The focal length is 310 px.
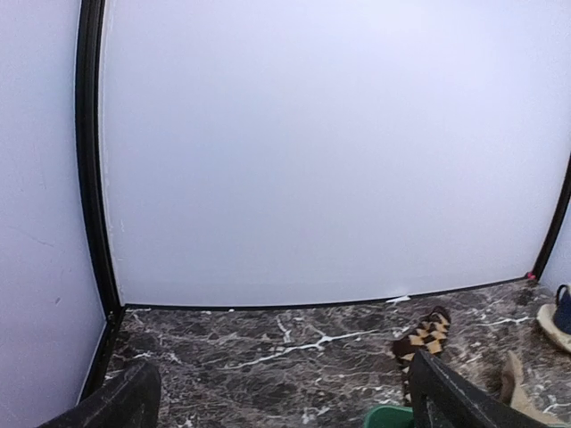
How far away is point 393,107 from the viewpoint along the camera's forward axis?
0.473 m

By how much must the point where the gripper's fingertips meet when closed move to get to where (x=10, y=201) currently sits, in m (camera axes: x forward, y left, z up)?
(0.134, 0.270, 0.065)

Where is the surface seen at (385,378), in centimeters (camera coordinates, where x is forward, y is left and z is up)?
(40.9, -16.7, -25.3)

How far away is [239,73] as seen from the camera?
41.3cm

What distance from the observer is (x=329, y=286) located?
585mm

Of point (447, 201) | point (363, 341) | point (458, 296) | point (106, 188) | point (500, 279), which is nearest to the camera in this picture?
point (106, 188)

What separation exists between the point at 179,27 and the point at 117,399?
453mm

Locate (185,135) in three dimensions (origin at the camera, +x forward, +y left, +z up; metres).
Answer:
(0.433, 0.139, 0.118)

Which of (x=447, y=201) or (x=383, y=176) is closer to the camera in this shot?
(x=383, y=176)

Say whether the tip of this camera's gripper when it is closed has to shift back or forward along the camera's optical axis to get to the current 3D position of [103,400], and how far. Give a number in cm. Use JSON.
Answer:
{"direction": "back", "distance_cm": 3.1}

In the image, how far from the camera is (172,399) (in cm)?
34.6

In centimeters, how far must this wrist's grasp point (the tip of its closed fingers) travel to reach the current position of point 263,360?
38.7

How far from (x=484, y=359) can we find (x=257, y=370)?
1.359ft

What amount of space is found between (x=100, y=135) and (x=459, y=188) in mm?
674

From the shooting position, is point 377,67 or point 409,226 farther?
point 409,226

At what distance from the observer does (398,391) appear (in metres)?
0.383

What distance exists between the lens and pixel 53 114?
292 mm

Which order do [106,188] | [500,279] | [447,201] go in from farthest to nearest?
1. [500,279]
2. [447,201]
3. [106,188]

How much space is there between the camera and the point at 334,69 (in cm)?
43.3

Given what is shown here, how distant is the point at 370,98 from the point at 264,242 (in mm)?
302

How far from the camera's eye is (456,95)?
484 millimetres

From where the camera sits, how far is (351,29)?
0.411 m

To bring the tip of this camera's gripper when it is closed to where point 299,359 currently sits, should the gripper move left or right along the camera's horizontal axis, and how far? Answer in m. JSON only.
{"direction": "right", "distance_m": 0.031}

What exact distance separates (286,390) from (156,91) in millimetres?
469

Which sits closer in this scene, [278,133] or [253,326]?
[278,133]

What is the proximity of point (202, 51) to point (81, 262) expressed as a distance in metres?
0.367

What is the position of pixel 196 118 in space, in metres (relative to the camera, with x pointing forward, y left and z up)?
(0.427, 0.120, 0.143)
